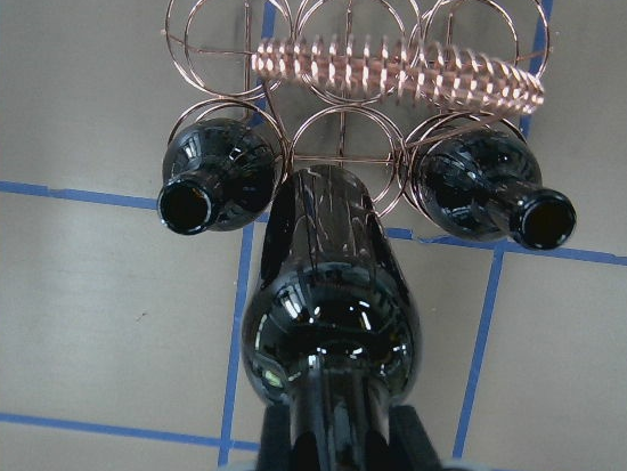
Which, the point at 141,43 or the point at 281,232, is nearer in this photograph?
the point at 281,232

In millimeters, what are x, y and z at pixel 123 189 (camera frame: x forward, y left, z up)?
(486, 176, 42)

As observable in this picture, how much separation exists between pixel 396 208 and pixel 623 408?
0.31 metres

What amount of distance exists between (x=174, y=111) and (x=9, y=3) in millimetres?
168

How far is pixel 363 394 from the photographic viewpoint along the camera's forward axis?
14.8 centimetres

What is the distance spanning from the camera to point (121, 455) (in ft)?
1.76

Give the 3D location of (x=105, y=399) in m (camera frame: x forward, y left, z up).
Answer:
(0.526, 0.210, -0.166)

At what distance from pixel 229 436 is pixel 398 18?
42.7 centimetres

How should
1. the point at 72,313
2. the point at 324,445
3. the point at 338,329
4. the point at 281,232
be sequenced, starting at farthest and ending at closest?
1. the point at 72,313
2. the point at 281,232
3. the point at 338,329
4. the point at 324,445

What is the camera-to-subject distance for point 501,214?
26.2cm

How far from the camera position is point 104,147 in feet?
1.57

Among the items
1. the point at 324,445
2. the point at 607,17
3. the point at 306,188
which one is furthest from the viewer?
the point at 607,17

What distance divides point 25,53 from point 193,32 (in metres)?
0.15

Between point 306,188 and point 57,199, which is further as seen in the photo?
point 57,199

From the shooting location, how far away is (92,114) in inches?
18.62

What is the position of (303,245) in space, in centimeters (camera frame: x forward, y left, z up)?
(20.4, 0.4, -0.4)

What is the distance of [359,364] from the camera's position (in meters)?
0.16

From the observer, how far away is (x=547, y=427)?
53.2cm

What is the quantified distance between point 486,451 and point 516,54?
1.258ft

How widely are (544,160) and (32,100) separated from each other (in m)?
0.47

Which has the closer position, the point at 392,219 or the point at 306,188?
the point at 306,188

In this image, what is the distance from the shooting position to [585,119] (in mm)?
474

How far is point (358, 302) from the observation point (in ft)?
0.58
